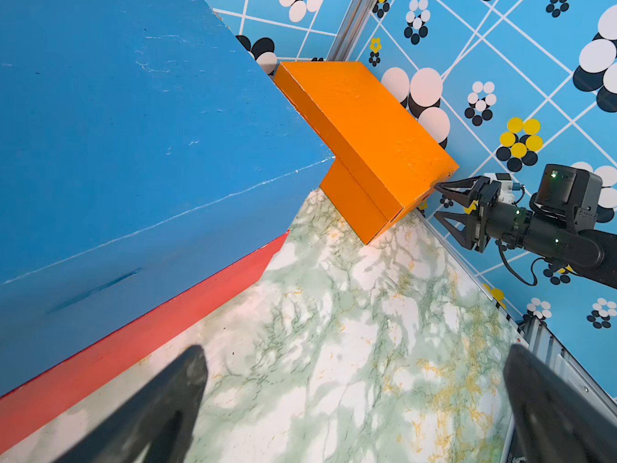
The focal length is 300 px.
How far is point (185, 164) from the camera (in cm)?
19.1
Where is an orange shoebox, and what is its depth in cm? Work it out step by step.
Pixel: (391, 164)
Edges: (298, 61), (413, 207)
Size in the image = √((413 − 298)² + (207 − 61)²) = 186 px
Actual size ≈ 34.1 cm
Distance = focal length × actual size / size in the image = 300 × 34.1 / 186 = 55.0 cm
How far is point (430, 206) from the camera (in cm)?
76.3
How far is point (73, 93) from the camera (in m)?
0.181
